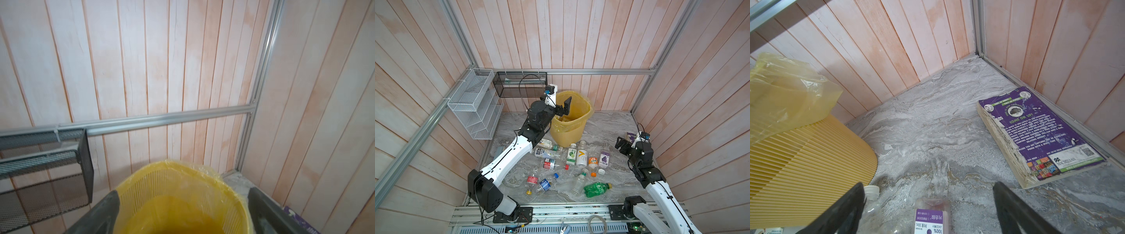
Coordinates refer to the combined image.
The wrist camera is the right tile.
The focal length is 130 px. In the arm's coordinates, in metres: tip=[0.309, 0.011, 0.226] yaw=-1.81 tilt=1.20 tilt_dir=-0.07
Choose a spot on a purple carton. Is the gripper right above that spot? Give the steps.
Purple carton: pixel (931, 219)
Going straight down, the gripper lands at: (972, 215)
Error right in the image ≈ -0.067 m
Error up in the image ≈ -0.005 m
Image right, in the arm's axes = (cos(yaw), sin(yaw)) = (cos(-1.81), sin(-1.81)) = (-0.237, -0.972)
Image up, in the arm's axes = (-sin(yaw), cos(yaw)) = (0.972, -0.237)
Move = error right × image right + error up × image up = -0.067 × (-0.237, -0.972) + (-0.005) × (0.972, -0.237) = (0.011, 0.066) m
Target = tip + move = (0.309, 0.011) + (0.011, 0.066) = (0.320, 0.077) m
Distance to move = √(0.011² + 0.066²) = 0.067 m
Lined up (within 0.02 m)? 0.067 ≥ 0.02, so no
